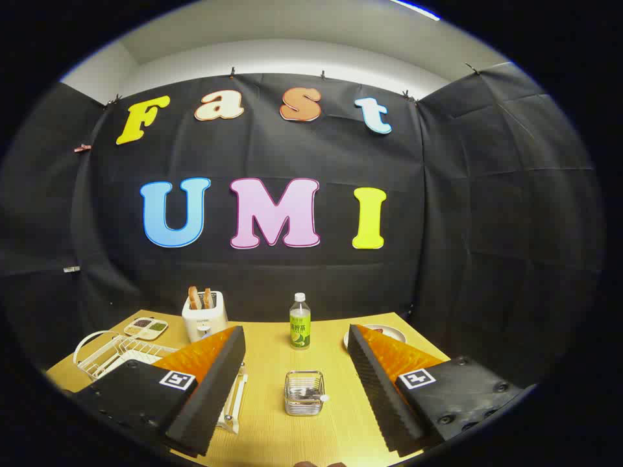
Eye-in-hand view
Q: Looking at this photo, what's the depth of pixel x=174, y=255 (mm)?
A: ~716 millimetres
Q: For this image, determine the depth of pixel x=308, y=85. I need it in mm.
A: ~824 millimetres
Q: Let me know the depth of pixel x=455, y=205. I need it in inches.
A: ~32.5 inches
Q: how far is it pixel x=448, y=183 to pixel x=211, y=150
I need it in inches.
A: ~42.4 inches
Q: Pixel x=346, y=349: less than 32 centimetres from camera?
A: No
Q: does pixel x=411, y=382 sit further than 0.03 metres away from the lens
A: Yes
